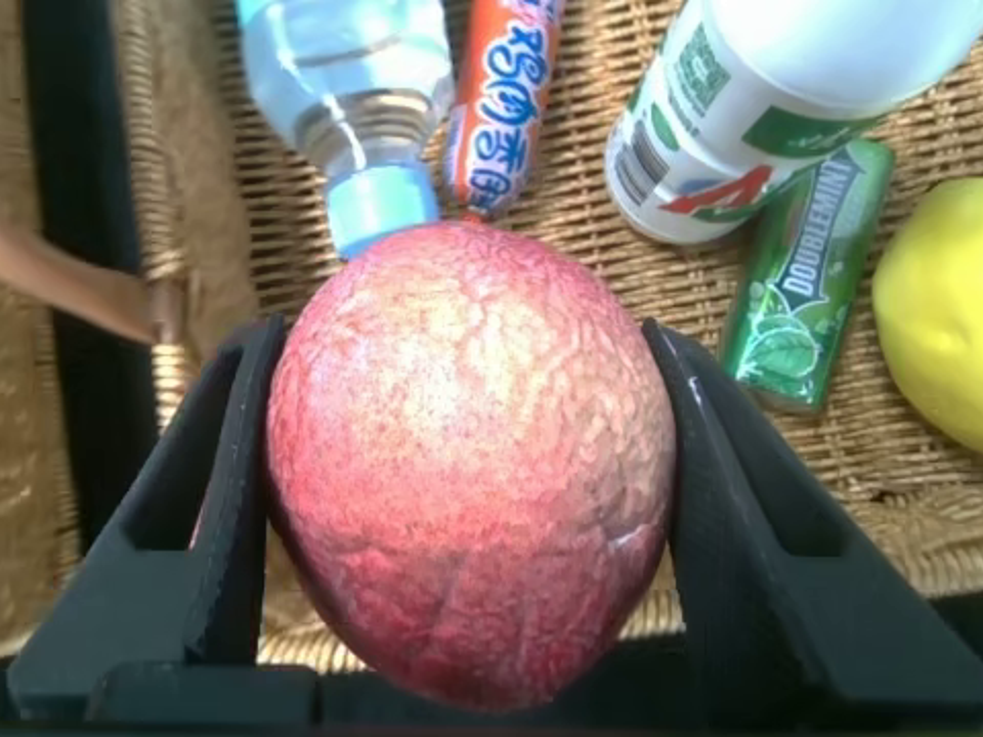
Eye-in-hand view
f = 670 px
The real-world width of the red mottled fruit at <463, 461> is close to 0.064 metres.
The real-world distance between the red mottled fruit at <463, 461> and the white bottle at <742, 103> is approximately 0.102 metres.
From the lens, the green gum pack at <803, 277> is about 0.192 metres away.
